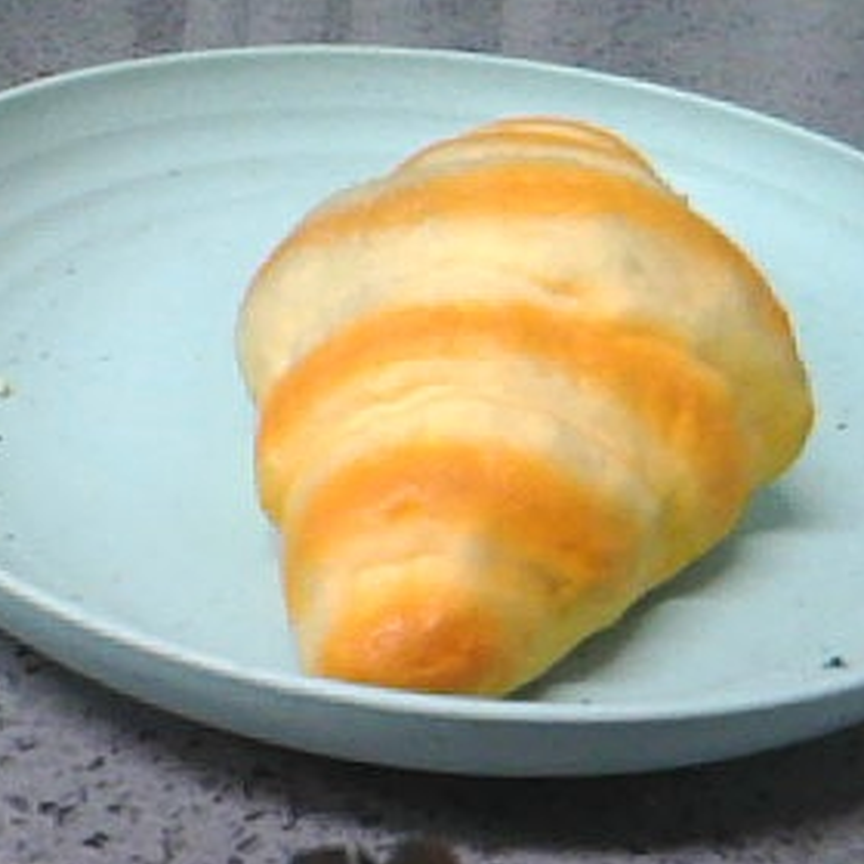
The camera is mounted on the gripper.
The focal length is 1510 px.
Prompt: Any idea how wide the bread at (526, 374) is, in cm? Round it. Number only.
Response: 7

Prompt: Pick the farther one: the pale green plate at (13, 291) or the bread at (526, 374).
Response: pale green plate

